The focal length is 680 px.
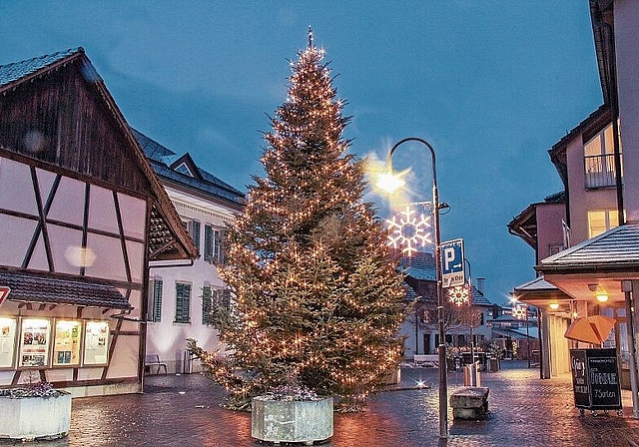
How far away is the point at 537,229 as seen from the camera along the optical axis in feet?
98.6

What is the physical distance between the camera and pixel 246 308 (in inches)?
613

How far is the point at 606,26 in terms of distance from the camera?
16.8m

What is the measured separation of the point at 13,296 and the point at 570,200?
19.1 m

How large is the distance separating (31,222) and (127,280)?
385cm

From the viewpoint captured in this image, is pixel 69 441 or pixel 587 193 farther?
pixel 587 193

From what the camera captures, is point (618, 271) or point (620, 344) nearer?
point (618, 271)

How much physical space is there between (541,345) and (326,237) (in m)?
18.2

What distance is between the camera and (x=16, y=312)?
54.7 feet

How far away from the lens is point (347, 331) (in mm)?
15148

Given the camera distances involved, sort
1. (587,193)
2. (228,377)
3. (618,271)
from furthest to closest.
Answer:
1. (587,193)
2. (228,377)
3. (618,271)

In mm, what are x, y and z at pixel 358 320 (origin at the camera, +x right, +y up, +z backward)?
(895, -2209, -15484)

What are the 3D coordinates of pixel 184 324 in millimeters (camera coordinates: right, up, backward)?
(-6005, -4498, -30281)

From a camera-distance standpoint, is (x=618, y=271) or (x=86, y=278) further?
(x=86, y=278)

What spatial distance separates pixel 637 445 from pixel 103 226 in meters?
14.4

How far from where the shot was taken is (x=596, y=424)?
13500mm

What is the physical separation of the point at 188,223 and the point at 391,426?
19564 mm

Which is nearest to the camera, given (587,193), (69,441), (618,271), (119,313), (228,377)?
(69,441)

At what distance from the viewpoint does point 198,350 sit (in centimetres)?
1598

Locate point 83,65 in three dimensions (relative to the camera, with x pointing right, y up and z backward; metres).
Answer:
(-6.51, 4.36, -18.81)

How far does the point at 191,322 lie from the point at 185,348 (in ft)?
3.91

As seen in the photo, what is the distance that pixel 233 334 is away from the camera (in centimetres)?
1574

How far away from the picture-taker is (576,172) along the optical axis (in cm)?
2505
